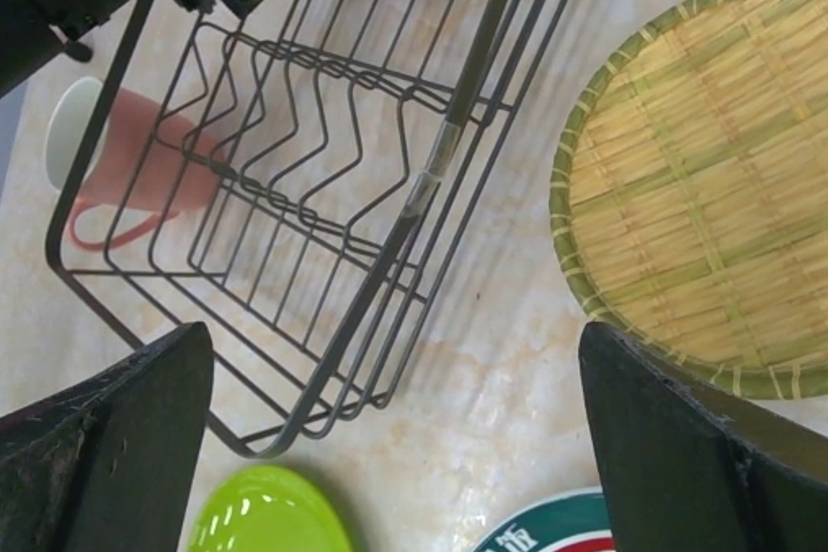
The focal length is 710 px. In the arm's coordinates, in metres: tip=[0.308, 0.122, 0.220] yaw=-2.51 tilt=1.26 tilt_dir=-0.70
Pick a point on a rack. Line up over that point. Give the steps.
Rack: pixel (365, 79)
Spot straight below the gripper: (681, 404)
Error right in the image ≈ -0.176 m
Error up in the image ≈ 0.215 m
Image right, in the arm's axes = (cos(yaw), sin(yaw)) = (cos(-2.51), sin(-2.51)) = (-0.807, -0.590)
Image up, in the arm's axes = (-sin(yaw), cos(yaw)) = (0.590, -0.807)
Move = error right · image right + error up · image up = -0.176 · (-0.807, -0.590) + 0.215 · (0.590, -0.807) = (0.269, -0.070) m
Goal = tip + move = (0.308, 0.122) + (0.269, -0.070) = (0.577, 0.052) m
Length of the move = √(0.269² + (-0.070)²) = 0.278 m
Already lined up (within 0.02 m)? 0.278 ≥ 0.02, so no
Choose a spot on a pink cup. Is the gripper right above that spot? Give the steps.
Pink cup: pixel (133, 133)
Spot straight below the gripper: (681, 404)
Error right in the image ≈ -0.302 m
Error up in the image ≈ 0.179 m
Image right, in the arm's axes = (cos(yaw), sin(yaw)) = (cos(-2.51), sin(-2.51)) = (-0.807, -0.590)
Image up, in the arm's axes = (-sin(yaw), cos(yaw)) = (0.590, -0.807)
Move = error right · image right + error up · image up = -0.302 · (-0.807, -0.590) + 0.179 · (0.590, -0.807) = (0.349, 0.034) m
Goal = tip + move = (0.308, 0.122) + (0.349, 0.034) = (0.657, 0.156) m
Length of the move = √(0.349² + 0.034²) = 0.351 m
Lined up (within 0.02 m)? 0.351 ≥ 0.02, so no
